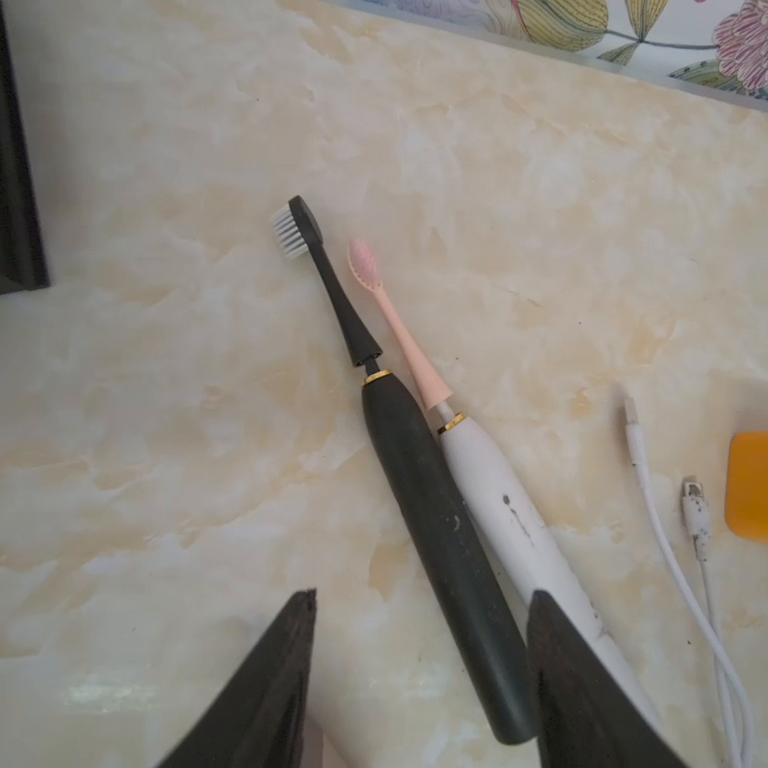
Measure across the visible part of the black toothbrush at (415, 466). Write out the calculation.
Actual span ≈ 2.4 cm
Endpoints: (387, 479), (443, 455)
Span in pixels = √((443 - 387)² + (479 - 455)²) = 61 px
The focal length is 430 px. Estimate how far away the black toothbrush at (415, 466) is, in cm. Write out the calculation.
Depth = focal length × actual span / span in pixels = 430 × 2.4 / 61 = 16.9 cm
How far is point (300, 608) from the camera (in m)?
0.088
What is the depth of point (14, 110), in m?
0.180
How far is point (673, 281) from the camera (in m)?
0.232
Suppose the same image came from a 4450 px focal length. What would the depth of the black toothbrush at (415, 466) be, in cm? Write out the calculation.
Depth = focal length × actual span / span in pixels = 4450 × 2.4 / 61 = 175.1 cm
